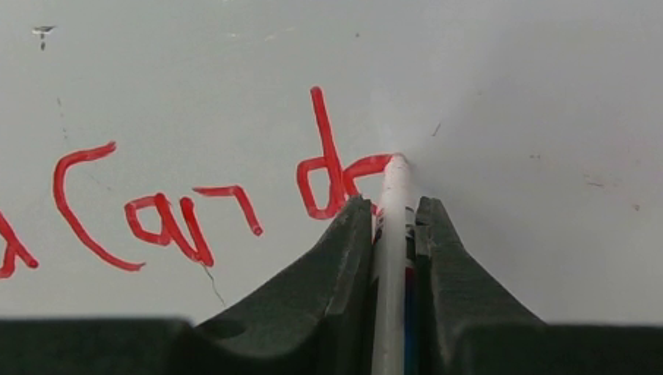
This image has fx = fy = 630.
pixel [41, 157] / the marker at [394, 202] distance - 4 inches.
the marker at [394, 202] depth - 6 inches.
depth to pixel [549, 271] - 8 inches.
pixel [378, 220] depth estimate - 6 inches.
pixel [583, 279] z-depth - 8 inches.
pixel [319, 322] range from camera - 3 inches.
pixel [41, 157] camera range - 8 inches.
